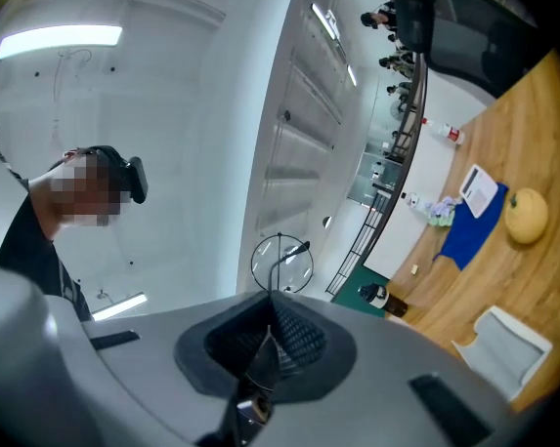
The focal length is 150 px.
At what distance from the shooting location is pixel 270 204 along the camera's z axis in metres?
3.92

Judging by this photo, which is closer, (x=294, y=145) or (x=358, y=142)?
(x=294, y=145)

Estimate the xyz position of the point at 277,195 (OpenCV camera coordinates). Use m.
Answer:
(-0.077, -0.766, 4.006)

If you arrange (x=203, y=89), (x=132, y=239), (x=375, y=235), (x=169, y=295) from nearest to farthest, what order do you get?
(x=375, y=235), (x=203, y=89), (x=132, y=239), (x=169, y=295)

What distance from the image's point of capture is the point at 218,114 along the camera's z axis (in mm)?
1355

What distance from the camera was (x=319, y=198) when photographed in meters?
5.72

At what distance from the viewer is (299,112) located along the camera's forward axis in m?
3.17

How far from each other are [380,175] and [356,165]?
3.088ft

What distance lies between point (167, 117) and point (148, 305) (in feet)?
11.15

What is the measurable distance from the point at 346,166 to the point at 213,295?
5.55m

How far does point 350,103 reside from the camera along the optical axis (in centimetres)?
402.3

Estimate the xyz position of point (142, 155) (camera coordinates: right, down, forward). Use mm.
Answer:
(-1869, -932, 1419)

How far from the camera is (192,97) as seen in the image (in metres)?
1.52

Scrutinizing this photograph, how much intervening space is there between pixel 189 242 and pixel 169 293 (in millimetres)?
1242

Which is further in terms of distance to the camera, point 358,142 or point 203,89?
point 358,142

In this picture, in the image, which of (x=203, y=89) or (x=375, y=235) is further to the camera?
(x=203, y=89)

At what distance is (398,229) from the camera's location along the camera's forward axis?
28.50 inches

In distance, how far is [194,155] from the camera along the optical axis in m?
1.76

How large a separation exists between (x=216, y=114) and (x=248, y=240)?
61.03 inches

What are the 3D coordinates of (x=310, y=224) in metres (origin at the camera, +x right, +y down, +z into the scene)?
(1.249, 0.061, 6.043)

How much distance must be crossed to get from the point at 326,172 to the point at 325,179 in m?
0.26

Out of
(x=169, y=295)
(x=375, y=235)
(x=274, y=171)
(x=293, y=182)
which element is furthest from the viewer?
(x=293, y=182)

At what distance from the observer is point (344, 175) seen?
16.404 ft
